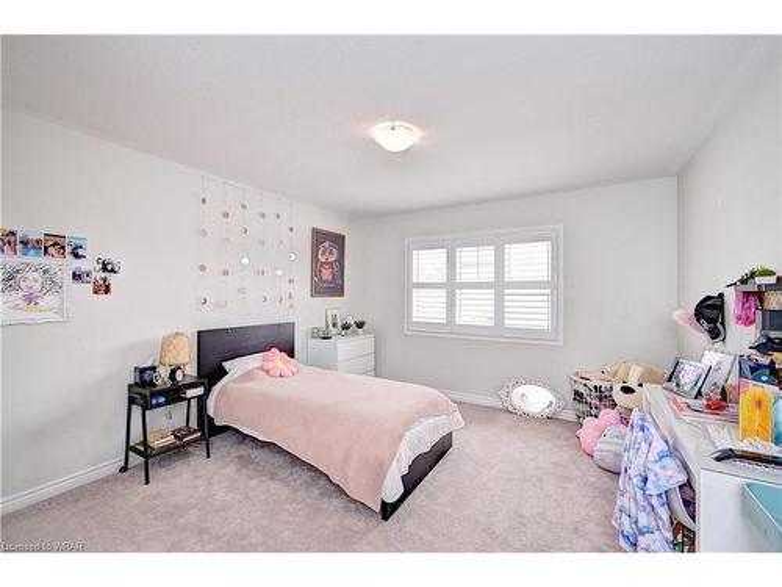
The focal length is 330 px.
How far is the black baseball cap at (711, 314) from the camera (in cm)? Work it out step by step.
Opposite edges: (714, 294), (716, 343)
Real size ~ 31.4 cm
Size in the image = sqrt((716 - 714)**2 + (343 - 294)**2) = 49 px
Depth = focal length * real size / size in the image = 330 * 31.4 / 49 = 211.5 cm
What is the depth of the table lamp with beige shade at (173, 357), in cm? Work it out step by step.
Opposite edges: (175, 331), (175, 382)
Real size ~ 39.6 cm
Size in the image = 382 - 331 = 51 px
Depth = focal length * real size / size in the image = 330 * 39.6 / 51 = 256.2 cm
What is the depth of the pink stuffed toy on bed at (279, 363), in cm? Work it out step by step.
Opposite edges: (260, 363), (298, 363)
Real size ~ 37.1 cm
Size in the image = 298 - 260 = 38 px
Depth = focal length * real size / size in the image = 330 * 37.1 / 38 = 322.2 cm
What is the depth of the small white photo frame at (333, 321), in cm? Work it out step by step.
Opposite edges: (332, 308), (334, 335)
Real size ~ 36.9 cm
Size in the image = sqrt((334 - 332)**2 + (335 - 308)**2) = 27 px
Depth = focal length * real size / size in the image = 330 * 36.9 / 27 = 451.0 cm
